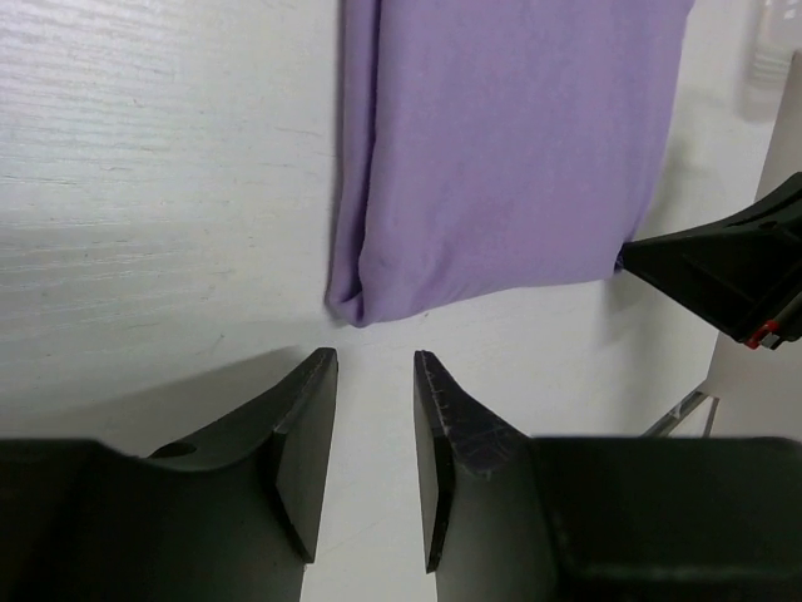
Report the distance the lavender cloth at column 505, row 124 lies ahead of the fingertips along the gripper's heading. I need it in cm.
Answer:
Roughly 9.7 cm.
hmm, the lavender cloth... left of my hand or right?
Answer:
Right.
